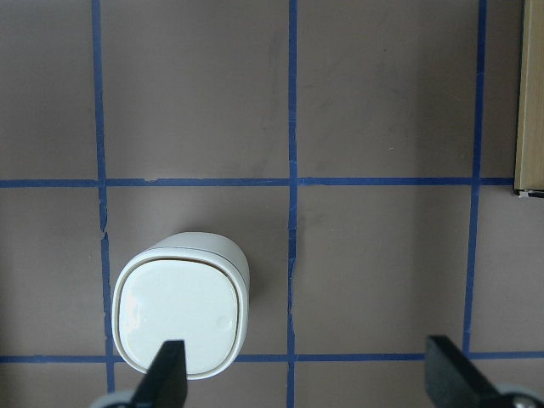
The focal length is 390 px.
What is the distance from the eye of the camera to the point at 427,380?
0.473 ft

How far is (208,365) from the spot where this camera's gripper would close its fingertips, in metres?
0.258

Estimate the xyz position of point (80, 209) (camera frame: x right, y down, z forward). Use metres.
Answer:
(-0.251, 0.010, 0.501)

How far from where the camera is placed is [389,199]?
50.3 centimetres

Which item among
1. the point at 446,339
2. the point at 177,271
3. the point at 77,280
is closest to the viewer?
the point at 446,339

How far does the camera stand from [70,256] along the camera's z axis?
508mm

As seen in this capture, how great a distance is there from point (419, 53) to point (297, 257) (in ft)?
0.971

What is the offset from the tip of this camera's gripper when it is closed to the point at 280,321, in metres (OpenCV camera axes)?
(-0.006, 0.100, 0.361)

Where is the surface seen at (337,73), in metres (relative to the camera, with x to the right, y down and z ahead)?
(0.074, -0.157, 0.483)

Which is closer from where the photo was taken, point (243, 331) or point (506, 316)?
point (243, 331)

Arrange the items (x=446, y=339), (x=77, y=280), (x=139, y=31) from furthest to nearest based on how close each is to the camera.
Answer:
(x=77, y=280) > (x=139, y=31) > (x=446, y=339)

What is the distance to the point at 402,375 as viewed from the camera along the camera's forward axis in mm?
532

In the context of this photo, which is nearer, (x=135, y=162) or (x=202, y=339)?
(x=202, y=339)

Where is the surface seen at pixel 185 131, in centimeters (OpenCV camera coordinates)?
(-11.4, -8.7, 49.0)

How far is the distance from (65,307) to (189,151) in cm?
26.5

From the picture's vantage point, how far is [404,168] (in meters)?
0.499

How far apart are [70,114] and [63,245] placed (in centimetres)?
16.7

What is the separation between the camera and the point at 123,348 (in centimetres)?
38.0

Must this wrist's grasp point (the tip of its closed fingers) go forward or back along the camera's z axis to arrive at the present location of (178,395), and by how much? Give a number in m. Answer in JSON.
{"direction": "back", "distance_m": 0.026}

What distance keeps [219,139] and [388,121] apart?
0.698ft

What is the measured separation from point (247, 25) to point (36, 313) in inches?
18.13

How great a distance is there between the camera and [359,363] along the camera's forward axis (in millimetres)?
529

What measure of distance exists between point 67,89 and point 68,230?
6.96 inches

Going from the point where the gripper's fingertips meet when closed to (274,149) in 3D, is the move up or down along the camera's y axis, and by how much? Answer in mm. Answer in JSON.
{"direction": "up", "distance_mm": 126}

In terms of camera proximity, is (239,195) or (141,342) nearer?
(141,342)

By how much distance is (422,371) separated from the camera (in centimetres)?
53.2

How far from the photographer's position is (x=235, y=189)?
0.499 metres
